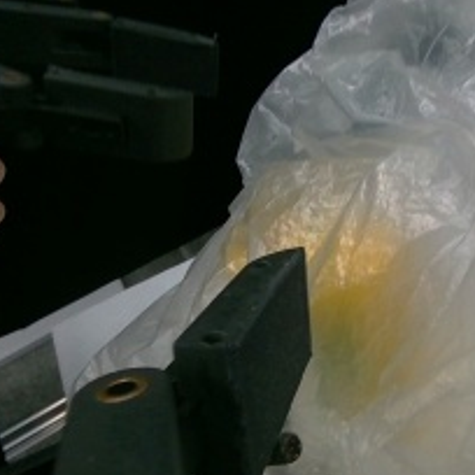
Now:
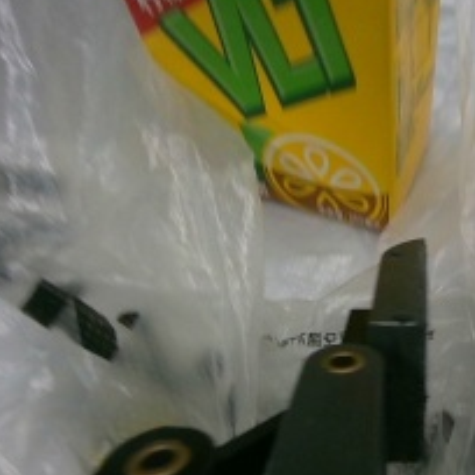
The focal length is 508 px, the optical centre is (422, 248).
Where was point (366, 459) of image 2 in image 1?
on the gripper
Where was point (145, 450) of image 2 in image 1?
on the gripper
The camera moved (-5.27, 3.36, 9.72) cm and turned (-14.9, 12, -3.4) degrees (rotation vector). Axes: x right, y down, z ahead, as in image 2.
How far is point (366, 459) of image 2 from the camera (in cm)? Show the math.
Match in image 1: it moves with the camera, so can't triangulate
Depth ≈ 5.2 cm
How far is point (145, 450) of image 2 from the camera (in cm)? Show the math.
Match in image 1: it moves with the camera, so can't triangulate
Depth ≈ 5.7 cm
